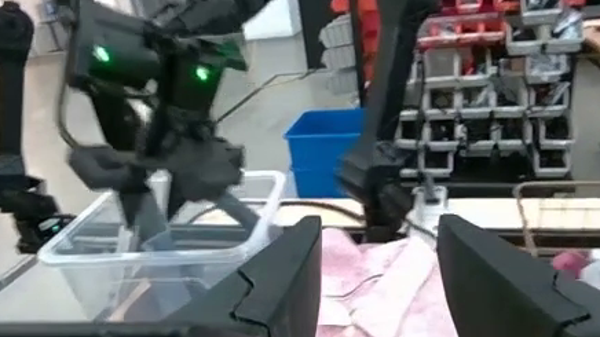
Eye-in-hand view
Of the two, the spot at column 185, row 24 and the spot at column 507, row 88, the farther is the spot at column 507, row 88.
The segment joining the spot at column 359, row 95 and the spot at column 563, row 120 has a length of 1.14 m.
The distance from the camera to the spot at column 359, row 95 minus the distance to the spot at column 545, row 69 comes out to 0.83 m.
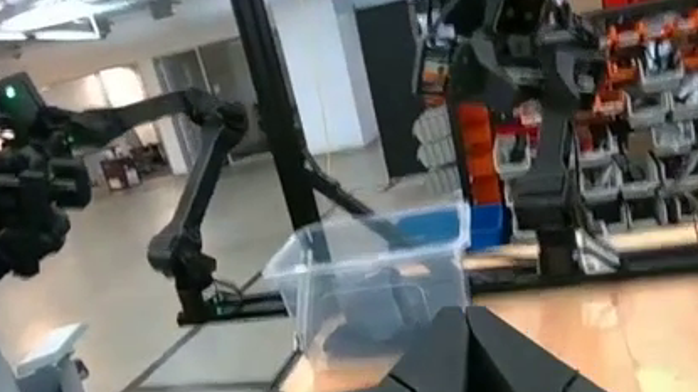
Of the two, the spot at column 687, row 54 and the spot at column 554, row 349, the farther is the spot at column 687, row 54.
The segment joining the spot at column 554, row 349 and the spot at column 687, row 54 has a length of 1.94 m.
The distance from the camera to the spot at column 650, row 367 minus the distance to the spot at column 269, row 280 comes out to -0.13 m.
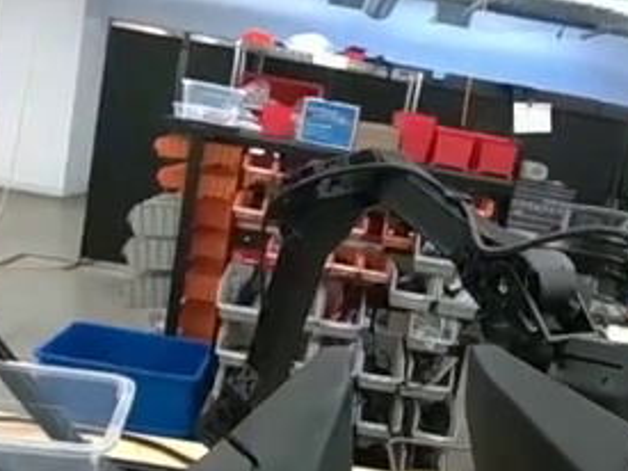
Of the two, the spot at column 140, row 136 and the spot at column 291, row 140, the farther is the spot at column 140, row 136.
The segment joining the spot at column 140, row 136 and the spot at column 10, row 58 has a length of 1.50 m.
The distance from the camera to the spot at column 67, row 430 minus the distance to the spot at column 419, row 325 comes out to -1.65 m.
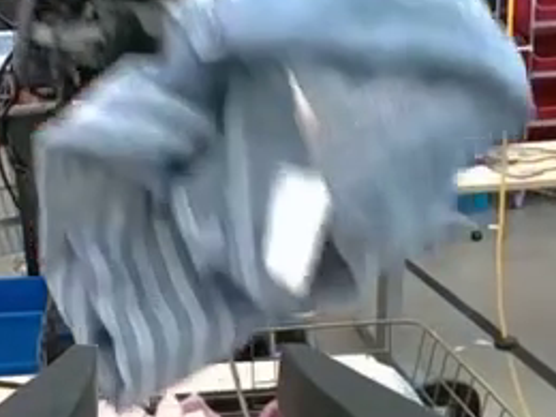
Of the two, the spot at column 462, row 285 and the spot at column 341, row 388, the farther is the spot at column 462, row 285.
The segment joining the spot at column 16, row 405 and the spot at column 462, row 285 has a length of 3.81 m.
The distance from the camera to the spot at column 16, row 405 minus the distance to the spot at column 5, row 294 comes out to -2.49 m.
